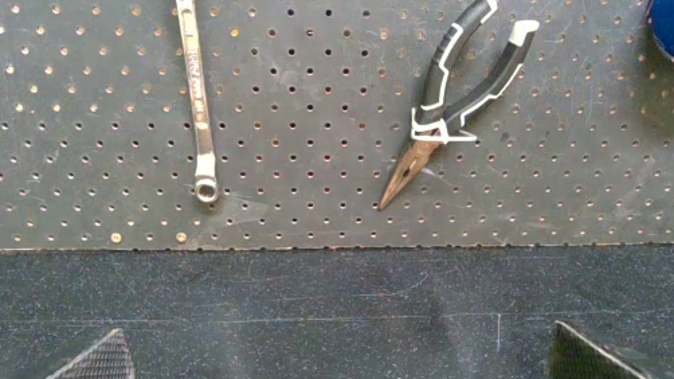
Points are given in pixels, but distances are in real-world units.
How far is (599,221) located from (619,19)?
16.1 centimetres

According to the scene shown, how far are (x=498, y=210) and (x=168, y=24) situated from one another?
287mm

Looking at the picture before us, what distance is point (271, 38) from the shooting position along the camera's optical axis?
0.30 m

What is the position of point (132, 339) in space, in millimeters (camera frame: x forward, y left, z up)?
(276, 132, -96)

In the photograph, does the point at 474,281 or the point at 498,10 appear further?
the point at 474,281

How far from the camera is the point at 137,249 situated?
35.1 centimetres

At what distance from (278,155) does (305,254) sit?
85mm

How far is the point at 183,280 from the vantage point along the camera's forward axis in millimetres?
325

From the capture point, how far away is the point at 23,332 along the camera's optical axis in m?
0.28

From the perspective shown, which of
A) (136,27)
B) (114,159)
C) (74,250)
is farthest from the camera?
(74,250)

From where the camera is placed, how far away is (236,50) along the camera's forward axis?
11.84 inches

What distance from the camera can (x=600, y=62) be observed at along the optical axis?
321 mm

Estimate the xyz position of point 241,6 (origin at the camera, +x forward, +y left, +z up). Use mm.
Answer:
(290, 65, 123)

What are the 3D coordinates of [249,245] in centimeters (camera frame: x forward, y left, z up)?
(35.6, 7.2, -4.6)

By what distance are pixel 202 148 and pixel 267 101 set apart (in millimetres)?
60

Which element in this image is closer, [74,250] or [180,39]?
[180,39]

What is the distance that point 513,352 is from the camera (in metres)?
0.28

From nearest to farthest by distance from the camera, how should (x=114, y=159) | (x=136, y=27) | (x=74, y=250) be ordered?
(x=136, y=27), (x=114, y=159), (x=74, y=250)

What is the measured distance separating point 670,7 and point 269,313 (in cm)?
34.3

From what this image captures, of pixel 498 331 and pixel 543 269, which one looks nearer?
pixel 498 331

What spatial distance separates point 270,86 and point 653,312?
319mm

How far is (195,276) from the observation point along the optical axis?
32.8 centimetres

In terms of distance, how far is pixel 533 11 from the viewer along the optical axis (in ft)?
1.00
